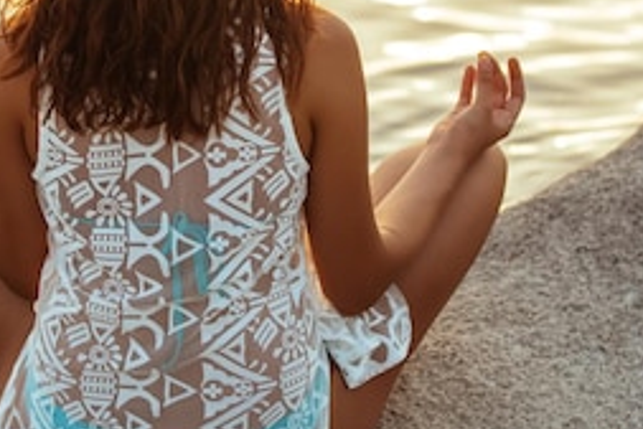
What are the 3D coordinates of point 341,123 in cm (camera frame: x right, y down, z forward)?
(3, -14, 348)

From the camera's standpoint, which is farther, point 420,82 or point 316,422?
point 420,82

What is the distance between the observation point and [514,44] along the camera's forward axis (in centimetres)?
758

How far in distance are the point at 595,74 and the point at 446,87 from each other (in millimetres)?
518

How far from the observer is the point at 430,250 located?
3.93 m

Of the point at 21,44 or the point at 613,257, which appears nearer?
the point at 21,44

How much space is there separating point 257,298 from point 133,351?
216 mm

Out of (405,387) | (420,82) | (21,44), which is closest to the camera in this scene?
(21,44)

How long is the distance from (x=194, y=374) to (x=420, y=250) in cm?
57

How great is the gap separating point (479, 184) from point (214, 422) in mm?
734

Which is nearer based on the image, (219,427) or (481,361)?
(219,427)

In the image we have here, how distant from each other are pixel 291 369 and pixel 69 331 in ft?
1.19

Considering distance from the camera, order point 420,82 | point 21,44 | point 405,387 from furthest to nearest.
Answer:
point 420,82 → point 405,387 → point 21,44

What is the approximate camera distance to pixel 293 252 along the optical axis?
141 inches

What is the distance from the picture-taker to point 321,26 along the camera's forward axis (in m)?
3.43

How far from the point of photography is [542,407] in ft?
13.5

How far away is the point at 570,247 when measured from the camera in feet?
15.4

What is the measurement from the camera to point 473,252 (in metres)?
3.98

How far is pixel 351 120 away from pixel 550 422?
0.85 metres

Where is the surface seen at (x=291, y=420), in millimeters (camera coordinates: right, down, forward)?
(-50, 336, 3636)

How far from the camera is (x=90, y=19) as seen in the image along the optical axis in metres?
3.31

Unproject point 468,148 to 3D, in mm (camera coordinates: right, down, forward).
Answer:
(264, -118, 3968)

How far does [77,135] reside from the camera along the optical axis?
3.44m
